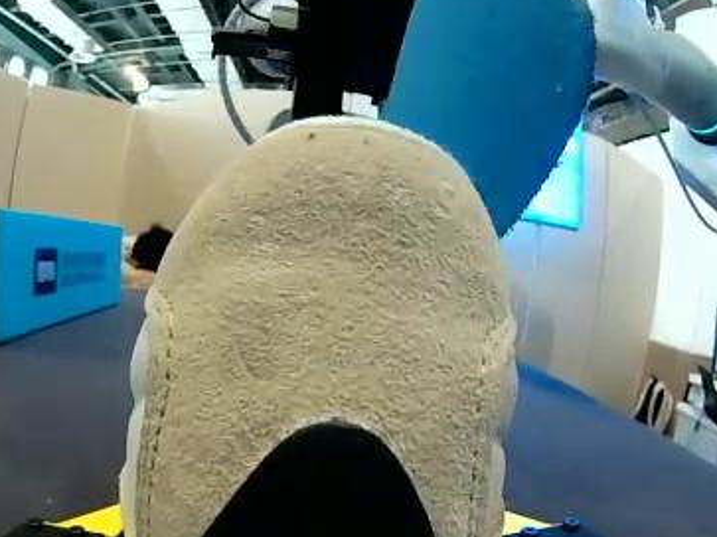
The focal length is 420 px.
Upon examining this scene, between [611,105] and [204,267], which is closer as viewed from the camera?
[204,267]

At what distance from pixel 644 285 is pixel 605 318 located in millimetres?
498

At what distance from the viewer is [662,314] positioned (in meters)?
2.444

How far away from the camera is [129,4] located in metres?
3.675

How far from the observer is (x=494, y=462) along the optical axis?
60mm

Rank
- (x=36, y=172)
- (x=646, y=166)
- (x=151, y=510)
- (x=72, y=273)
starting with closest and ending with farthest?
(x=151, y=510)
(x=72, y=273)
(x=36, y=172)
(x=646, y=166)

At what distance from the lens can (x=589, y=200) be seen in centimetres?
224.1

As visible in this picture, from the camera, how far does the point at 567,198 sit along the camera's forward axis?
5.839 feet

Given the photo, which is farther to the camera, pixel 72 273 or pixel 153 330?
pixel 72 273

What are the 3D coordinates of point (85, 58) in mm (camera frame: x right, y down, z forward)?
(-3407, -3017, 4183)

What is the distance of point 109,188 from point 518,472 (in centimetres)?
284.3

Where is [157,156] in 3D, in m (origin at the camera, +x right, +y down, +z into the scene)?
(-1.259, -0.769, 2.415)

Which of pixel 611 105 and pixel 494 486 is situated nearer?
pixel 494 486

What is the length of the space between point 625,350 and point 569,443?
9.043 feet

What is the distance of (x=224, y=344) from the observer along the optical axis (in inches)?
2.16

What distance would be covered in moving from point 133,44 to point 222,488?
6004 mm

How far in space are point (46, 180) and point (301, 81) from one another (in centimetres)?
257.3

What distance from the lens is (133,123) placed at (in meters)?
2.439

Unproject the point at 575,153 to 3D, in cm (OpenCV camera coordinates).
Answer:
(104.8, -59.2, 177.5)

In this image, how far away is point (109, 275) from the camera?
60.1 centimetres

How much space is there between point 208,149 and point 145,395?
8.468ft

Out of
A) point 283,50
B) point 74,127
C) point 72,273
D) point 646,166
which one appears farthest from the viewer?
point 646,166

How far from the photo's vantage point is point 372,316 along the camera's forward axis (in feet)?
0.189
